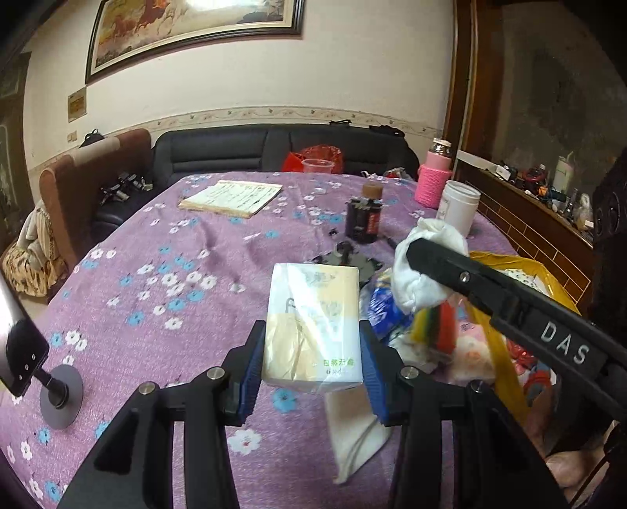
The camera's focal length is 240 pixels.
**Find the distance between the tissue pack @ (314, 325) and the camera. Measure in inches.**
4 in.

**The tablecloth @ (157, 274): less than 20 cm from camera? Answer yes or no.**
no

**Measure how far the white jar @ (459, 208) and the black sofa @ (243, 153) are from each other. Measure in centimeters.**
About 132 cm, straight-line.

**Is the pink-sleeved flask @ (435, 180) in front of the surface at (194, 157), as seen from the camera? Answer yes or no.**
yes

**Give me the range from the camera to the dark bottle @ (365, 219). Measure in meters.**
Its depth is about 0.37 m.

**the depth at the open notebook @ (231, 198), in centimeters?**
It's about 51 cm away.

